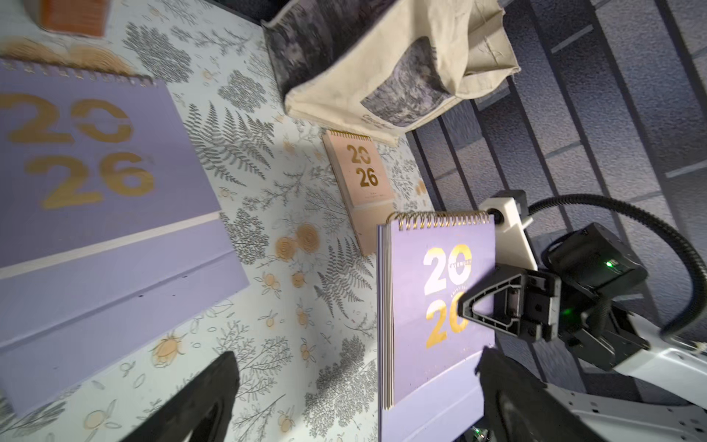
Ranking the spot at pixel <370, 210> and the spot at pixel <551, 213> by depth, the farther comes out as the spot at pixel <551, 213>.
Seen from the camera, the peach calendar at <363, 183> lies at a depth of 47 cm.
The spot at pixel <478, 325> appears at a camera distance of 26 cm.
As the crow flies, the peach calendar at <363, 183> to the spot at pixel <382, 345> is 32 cm.
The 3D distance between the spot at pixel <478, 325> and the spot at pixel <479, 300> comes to 3 cm.
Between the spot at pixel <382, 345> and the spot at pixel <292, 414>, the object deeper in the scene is the spot at pixel <292, 414>.
